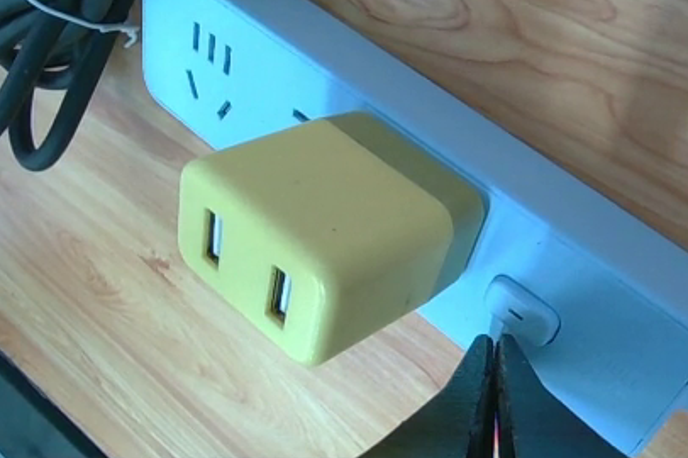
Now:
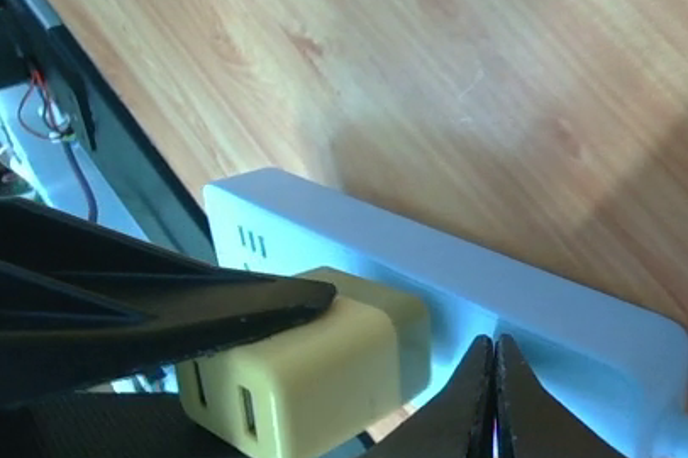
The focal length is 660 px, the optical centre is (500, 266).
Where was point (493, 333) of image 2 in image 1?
moved
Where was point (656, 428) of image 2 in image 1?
hidden
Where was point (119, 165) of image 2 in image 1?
[11, 428]
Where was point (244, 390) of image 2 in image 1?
moved
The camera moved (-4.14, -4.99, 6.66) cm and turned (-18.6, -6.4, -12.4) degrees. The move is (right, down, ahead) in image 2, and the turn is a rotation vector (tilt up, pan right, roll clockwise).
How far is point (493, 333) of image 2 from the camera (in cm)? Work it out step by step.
In image 1: it moved, so can't triangulate
Estimated depth ≈ 14.8 cm
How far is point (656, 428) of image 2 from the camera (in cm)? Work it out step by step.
In image 1: hidden, so can't triangulate
Estimated depth ≈ 13.7 cm
